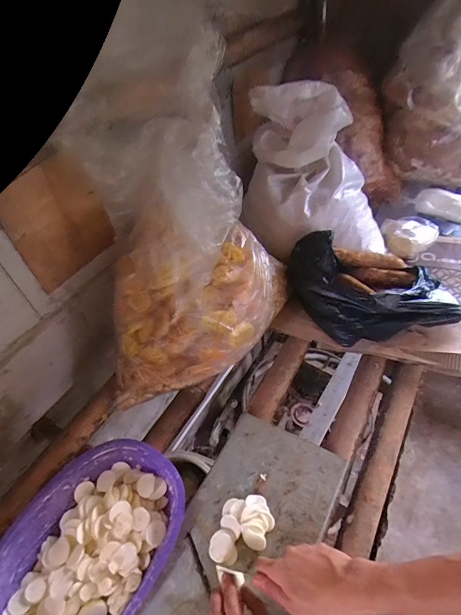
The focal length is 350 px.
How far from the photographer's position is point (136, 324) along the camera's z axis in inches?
26.77

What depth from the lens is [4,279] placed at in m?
0.618

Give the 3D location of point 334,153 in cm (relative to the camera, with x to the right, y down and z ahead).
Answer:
(25.6, -38.0, 86.3)

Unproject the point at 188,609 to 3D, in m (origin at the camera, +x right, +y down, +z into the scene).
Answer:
(-0.059, 0.418, 0.482)

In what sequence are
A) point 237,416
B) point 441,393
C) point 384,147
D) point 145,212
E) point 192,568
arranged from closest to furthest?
1. point 192,568
2. point 145,212
3. point 384,147
4. point 237,416
5. point 441,393

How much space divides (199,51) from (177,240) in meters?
0.271

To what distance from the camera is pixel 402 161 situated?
1112 mm

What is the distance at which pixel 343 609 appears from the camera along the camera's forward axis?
36.9cm

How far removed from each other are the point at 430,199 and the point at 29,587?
128.7cm

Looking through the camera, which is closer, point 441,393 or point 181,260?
point 181,260

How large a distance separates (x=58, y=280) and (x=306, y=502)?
0.616 m

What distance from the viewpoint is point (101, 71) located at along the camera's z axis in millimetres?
702

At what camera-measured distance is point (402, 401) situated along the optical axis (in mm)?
660

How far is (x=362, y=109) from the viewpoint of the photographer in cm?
111.4

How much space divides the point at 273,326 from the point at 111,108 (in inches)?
21.35

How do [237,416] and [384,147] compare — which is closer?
[384,147]

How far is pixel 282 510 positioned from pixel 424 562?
0.766 feet

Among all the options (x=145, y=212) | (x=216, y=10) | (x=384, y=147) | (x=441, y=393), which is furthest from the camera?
(x=441, y=393)

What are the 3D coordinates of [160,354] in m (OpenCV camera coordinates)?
(-0.135, 0.089, 0.668)

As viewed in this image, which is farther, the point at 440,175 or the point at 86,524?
the point at 440,175

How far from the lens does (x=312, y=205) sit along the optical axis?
0.826 metres

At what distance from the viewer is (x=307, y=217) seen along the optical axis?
2.712 feet

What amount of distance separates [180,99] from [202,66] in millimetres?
62
